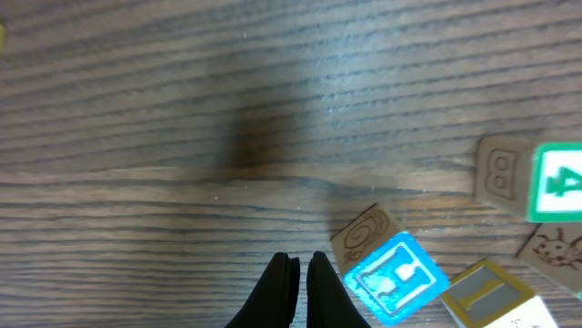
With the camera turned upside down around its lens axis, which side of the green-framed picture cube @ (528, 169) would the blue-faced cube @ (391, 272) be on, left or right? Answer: Right.
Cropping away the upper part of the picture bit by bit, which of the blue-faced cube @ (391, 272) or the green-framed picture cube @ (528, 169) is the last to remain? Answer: The blue-faced cube.
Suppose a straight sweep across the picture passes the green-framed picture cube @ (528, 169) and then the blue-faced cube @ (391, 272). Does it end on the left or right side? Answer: Left.
